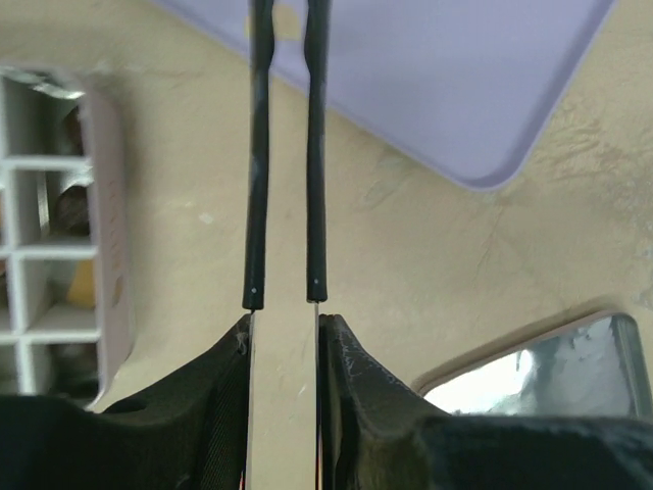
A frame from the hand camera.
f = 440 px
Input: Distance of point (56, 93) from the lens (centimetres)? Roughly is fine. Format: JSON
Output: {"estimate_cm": 25}
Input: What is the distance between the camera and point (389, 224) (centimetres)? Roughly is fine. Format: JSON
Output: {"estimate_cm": 31}
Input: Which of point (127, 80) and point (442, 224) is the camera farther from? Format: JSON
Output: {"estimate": "point (442, 224)"}
